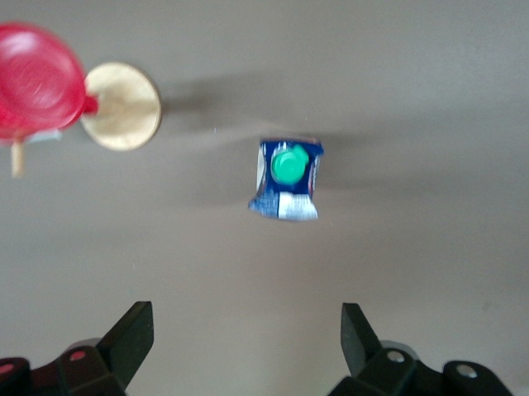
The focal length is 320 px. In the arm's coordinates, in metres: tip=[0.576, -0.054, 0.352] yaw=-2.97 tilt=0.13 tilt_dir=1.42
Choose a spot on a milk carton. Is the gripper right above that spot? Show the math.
Milk carton: pixel (287, 181)
Going straight down, the gripper lands at: (270, 192)
Gap right in the picture ≈ 0.025 m
Gap up in the picture ≈ 0.049 m
Picture right, in the arm's axes = (cos(yaw), sin(yaw)) = (cos(-2.97), sin(-2.97)) = (-0.985, -0.171)
Picture up, in the arm's axes = (-sin(yaw), cos(yaw)) = (0.171, -0.985)
Move = gap right · picture right + gap up · picture up = 0.025 · (-0.985, -0.171) + 0.049 · (0.171, -0.985) = (-0.016, -0.053) m
Goal = tip + move = (0.576, -0.054) + (-0.016, -0.053) = (0.560, -0.107) m
Length of the move = √((-0.016)² + (-0.053)²) = 0.055 m
Lined up (within 0.02 m)? 0.055 ≥ 0.02, so no
